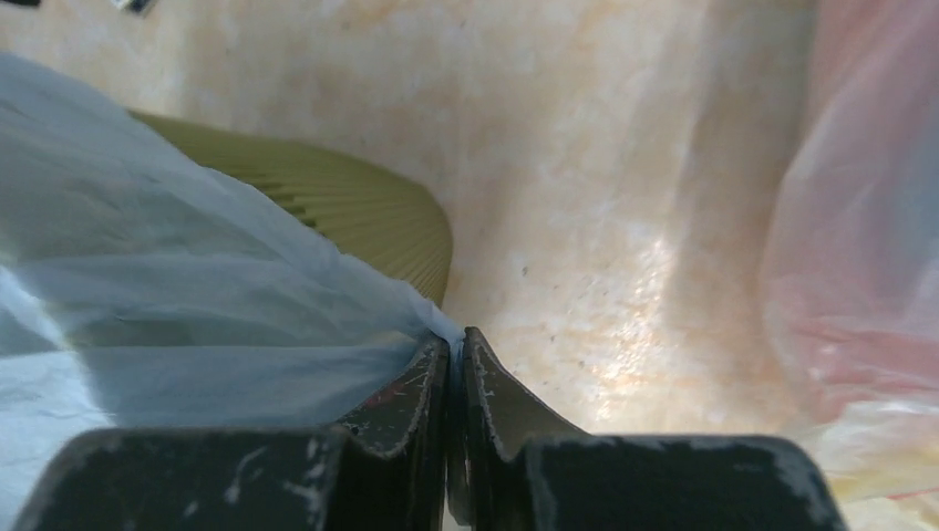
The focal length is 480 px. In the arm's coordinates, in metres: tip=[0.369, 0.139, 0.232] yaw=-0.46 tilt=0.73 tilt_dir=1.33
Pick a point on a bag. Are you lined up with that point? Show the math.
Bag: at (852, 253)
Spot straight below the gripper: (519, 250)
Offset right in the picture ~ 0.143 m
Offset up in the picture ~ 0.020 m
Picture right, in the arm's axes = (cos(yaw), sin(yaw)) = (cos(-0.46), sin(-0.46)) = (0.896, -0.444)
Picture up, in the arm's axes = (-sin(yaw), cos(yaw)) = (0.444, 0.896)
Move = offset right * picture right + offset up * picture up = 0.143 * (0.896, -0.444) + 0.020 * (0.444, 0.896) = (0.137, -0.046) m
Goal = tip + move = (0.369, 0.139) + (0.137, -0.046) = (0.506, 0.093) m
Length of the move = sqrt(0.137**2 + (-0.046)**2) = 0.145 m
Lined up (within 0.02 m)? 0.145 >= 0.02, so no
